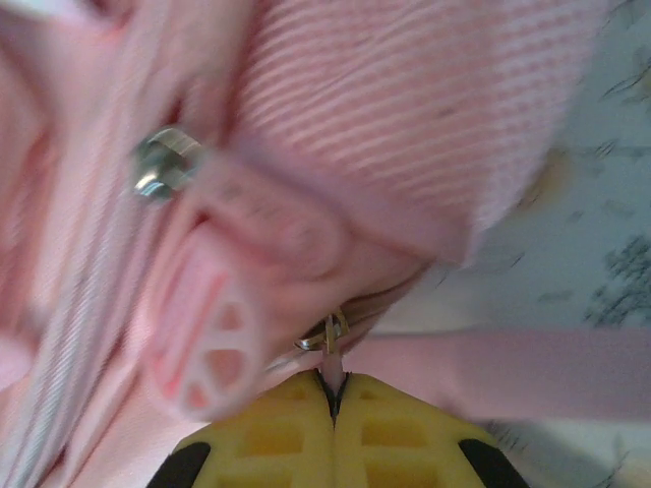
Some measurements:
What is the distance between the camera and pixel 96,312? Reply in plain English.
0.088m from the camera.
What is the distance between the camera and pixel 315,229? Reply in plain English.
0.073m from the camera.
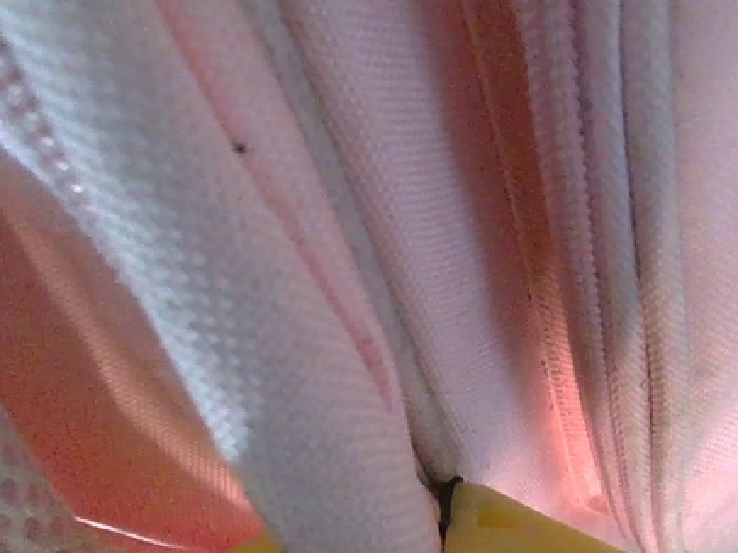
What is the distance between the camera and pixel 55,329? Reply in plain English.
0.082m from the camera.
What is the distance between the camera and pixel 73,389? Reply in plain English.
0.086m from the camera.
